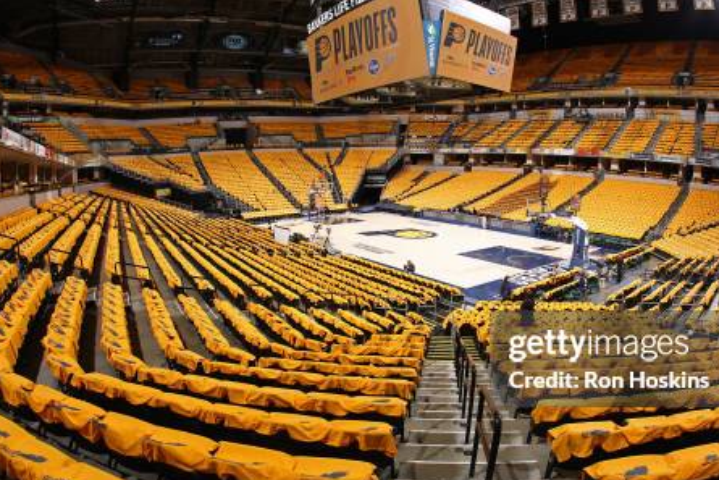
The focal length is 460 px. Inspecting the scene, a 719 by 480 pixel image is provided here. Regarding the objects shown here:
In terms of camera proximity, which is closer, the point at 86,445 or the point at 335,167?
the point at 86,445

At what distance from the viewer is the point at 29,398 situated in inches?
206

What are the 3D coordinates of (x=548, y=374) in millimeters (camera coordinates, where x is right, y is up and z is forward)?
(2722, -1926, 6372)

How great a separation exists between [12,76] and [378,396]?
155 ft

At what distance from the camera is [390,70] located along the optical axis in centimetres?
1198

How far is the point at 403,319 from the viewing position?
12.9 metres

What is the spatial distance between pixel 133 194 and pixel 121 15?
14.3 m

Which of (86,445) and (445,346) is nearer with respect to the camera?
(86,445)

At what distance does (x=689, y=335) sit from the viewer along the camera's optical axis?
875cm

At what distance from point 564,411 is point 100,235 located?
1984 cm

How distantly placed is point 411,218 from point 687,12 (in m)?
30.4

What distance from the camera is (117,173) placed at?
41.5m

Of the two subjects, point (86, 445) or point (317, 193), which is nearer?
point (86, 445)

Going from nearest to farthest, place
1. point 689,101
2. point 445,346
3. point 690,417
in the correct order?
point 690,417, point 445,346, point 689,101

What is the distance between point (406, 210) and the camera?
130 ft

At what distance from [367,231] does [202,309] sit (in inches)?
808

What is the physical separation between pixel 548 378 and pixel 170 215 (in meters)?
27.2

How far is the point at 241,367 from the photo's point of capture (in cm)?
704

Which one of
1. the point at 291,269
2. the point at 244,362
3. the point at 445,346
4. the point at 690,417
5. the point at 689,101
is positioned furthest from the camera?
the point at 689,101

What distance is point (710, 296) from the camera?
475 inches

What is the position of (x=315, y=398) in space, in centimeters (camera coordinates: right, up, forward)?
(-47, -179, 524)

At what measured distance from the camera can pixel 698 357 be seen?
6.66 m

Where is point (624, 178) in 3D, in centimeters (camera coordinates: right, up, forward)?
(2041, 472, 3389)
